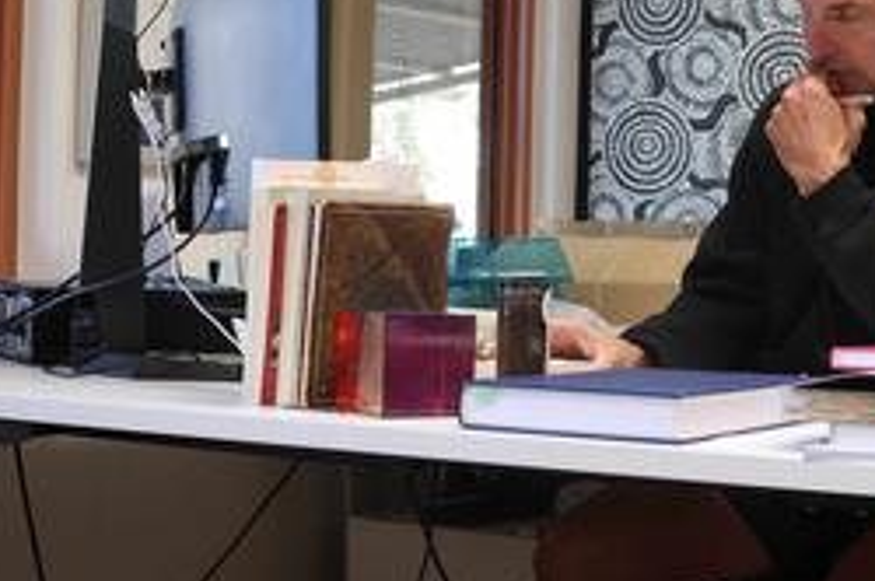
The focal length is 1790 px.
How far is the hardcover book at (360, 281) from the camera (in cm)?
161.0
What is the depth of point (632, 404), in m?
1.355
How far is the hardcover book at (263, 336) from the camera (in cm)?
157.7
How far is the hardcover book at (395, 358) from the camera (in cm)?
149.9
